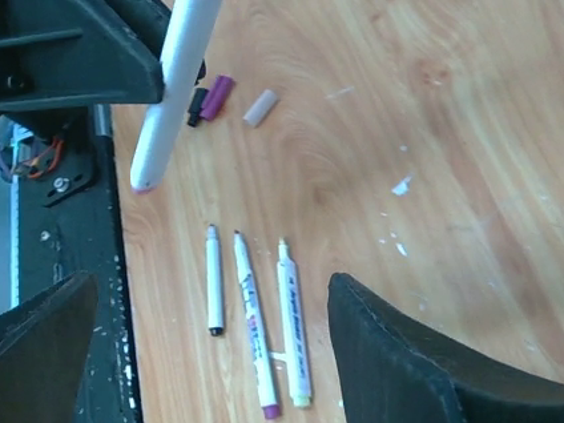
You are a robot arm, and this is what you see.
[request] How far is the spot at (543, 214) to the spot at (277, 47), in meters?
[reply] It comes to 0.244 m.
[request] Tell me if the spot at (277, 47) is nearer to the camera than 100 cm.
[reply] Yes.
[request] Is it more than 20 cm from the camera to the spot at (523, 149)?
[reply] Yes.
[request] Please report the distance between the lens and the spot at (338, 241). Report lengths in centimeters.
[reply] I'd estimate 35.1 cm.
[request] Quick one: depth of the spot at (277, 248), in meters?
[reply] Around 0.369 m.
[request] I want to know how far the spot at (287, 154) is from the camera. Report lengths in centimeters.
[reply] Estimated at 39.3 cm.
